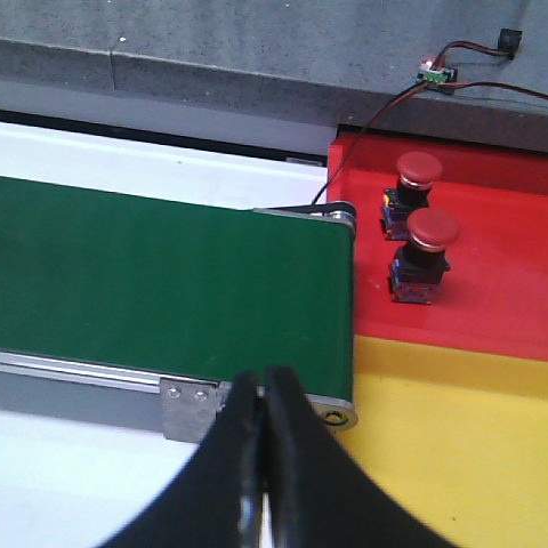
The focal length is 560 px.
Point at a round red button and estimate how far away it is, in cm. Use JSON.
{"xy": [434, 227], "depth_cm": 41.3}
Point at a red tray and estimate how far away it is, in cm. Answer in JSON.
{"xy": [534, 288], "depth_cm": 48.2}
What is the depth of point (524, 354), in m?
0.393
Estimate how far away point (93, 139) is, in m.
0.585
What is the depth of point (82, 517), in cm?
33.1
